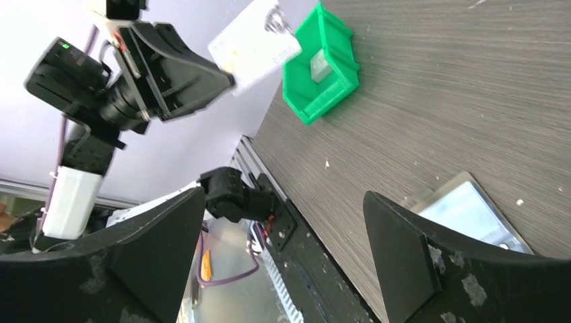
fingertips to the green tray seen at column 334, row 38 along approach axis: 15.1 inches
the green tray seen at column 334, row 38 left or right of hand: right
